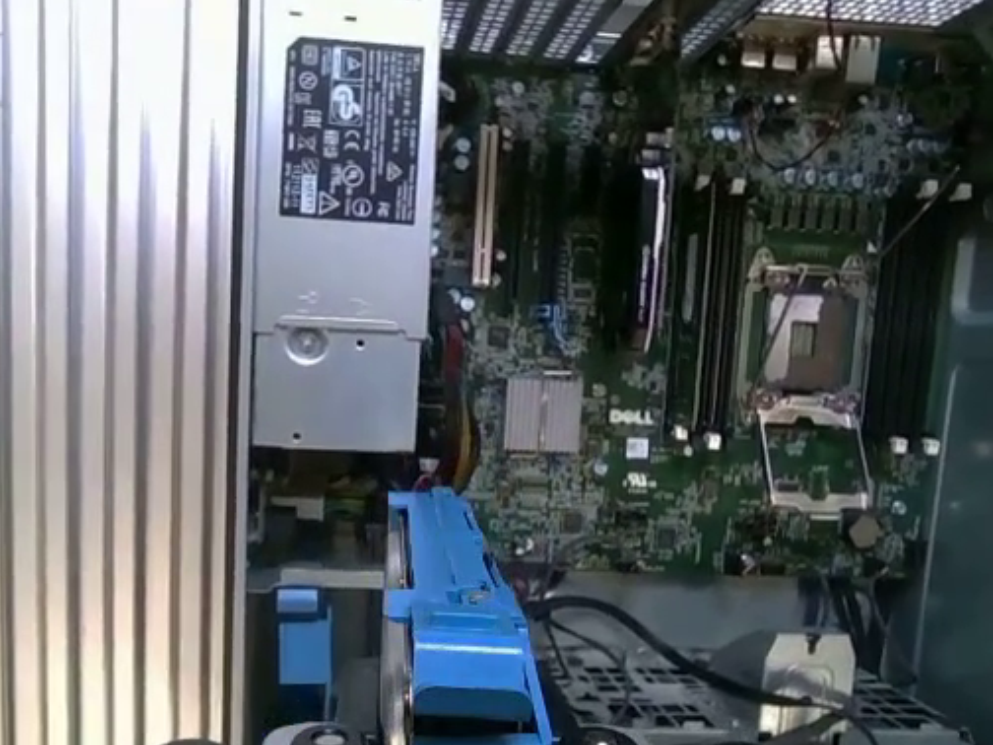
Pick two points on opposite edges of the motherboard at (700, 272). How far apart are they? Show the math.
True size ≈ 29.2 cm
Endpoints: (698, 572), (703, 66)
Size in the image = sqrt((703 - 698)^2 + (572 - 66)^2) = 506 px
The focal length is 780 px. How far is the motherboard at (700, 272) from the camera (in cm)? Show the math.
Depth = focal length * true size / size in the image = 780 * 29.2 / 506 = 45.0 cm
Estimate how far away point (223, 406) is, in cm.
45.6
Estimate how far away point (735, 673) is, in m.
0.418
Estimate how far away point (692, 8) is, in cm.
35.5
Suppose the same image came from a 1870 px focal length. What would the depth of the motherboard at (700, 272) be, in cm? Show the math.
Depth = focal length * true size / size in the image = 1870 * 29.2 / 506 = 107.9 cm
